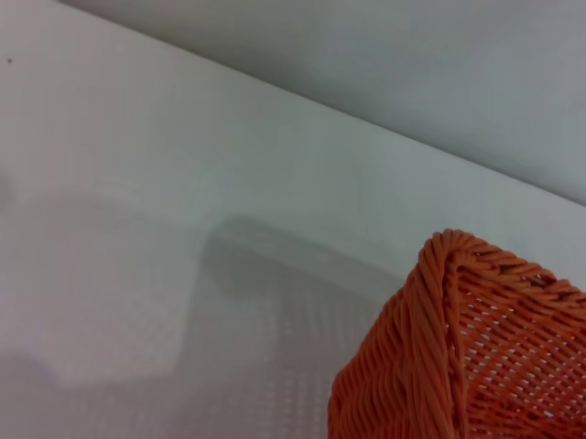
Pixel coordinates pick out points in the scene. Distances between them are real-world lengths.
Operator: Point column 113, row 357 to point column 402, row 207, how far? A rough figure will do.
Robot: about 27 cm
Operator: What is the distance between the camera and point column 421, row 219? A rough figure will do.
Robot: about 46 cm
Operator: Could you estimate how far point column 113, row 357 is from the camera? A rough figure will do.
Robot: about 27 cm
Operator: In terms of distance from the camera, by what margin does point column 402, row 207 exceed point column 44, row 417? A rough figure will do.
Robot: about 21 cm
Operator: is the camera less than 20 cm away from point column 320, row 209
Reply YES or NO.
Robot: NO
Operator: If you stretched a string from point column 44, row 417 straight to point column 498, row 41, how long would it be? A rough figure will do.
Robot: about 39 cm
